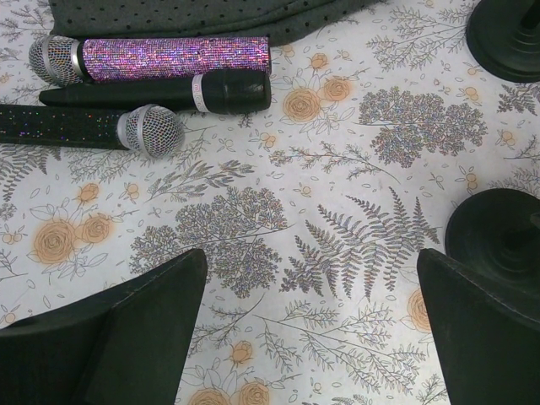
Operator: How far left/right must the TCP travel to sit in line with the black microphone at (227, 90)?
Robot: left by 8.5 centimeters
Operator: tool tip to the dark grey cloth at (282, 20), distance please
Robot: 32.6 centimeters
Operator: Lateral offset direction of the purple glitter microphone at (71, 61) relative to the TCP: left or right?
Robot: left
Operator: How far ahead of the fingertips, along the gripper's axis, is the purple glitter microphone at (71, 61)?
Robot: 25.2 centimeters
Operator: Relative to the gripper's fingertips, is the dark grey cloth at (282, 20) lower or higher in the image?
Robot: higher
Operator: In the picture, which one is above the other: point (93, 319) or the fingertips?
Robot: the fingertips
